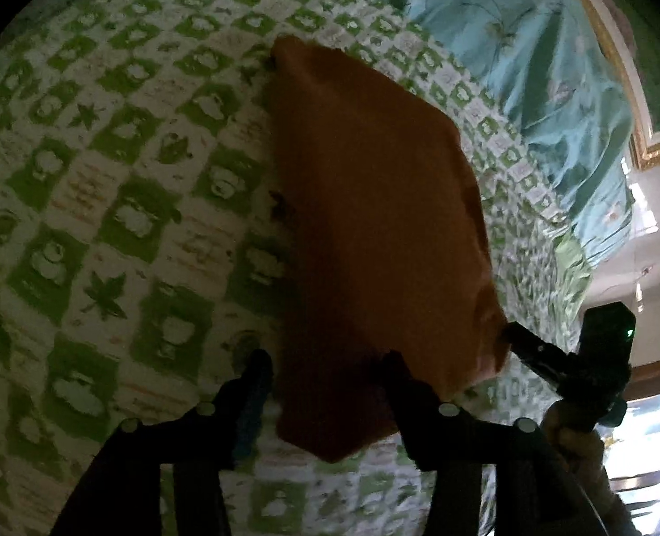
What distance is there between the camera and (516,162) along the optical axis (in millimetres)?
414

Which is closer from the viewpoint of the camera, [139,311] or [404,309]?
[139,311]

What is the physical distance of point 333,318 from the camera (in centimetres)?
13.2

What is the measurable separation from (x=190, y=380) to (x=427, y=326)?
14.6 cm

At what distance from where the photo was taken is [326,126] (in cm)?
16.7

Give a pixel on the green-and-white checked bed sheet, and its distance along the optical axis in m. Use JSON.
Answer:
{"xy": [109, 218], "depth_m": 0.109}

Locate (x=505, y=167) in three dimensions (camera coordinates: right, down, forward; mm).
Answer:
(334, -197, 425)

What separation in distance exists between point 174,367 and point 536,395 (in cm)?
50.9

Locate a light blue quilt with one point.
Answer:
(556,97)

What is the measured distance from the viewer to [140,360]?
105 mm

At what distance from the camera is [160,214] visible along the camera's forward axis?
0.13 metres

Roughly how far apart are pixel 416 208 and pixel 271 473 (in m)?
0.20

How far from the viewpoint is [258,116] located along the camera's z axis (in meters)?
0.18

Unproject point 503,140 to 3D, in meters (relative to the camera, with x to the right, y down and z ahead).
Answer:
(0.313, -0.236, 0.390)

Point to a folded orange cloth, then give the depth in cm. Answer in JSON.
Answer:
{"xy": [369, 218], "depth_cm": 16.1}

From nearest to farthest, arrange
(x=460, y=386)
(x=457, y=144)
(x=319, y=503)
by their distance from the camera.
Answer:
(x=319, y=503) → (x=460, y=386) → (x=457, y=144)

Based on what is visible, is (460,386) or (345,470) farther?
(460,386)

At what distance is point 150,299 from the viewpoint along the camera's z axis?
0.12 m

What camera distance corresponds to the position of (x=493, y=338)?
8.74 inches

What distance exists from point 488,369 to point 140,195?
30.1 cm
